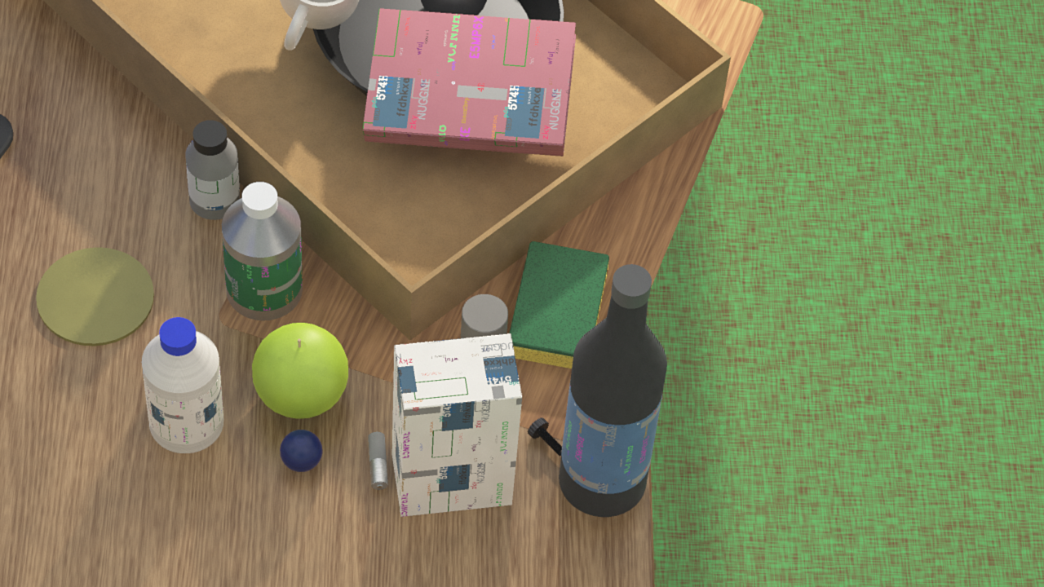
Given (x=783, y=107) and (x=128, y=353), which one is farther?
(x=783, y=107)

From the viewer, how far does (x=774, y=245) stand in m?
3.46

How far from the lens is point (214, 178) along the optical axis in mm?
2390

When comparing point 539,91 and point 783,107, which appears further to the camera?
point 783,107

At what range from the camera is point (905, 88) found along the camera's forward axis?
361.9 centimetres

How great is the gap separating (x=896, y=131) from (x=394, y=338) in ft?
4.49

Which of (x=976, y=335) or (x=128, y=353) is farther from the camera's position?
(x=976, y=335)

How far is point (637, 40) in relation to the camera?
8.473ft

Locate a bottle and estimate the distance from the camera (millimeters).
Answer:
(183,387), 2220 millimeters

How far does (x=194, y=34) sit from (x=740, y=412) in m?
1.03

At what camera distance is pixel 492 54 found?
245.6 centimetres

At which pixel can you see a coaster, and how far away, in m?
[95, 296], 2.383 m

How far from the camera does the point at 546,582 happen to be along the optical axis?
2.25 meters

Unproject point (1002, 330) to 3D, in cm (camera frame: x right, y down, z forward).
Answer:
(61.1, 4.7, 340.2)

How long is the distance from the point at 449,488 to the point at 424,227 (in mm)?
299

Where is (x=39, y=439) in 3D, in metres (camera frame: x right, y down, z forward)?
(-0.415, 0.125, 2.302)

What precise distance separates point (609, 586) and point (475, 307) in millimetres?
269

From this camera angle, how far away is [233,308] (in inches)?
94.01

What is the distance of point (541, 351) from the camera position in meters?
2.36
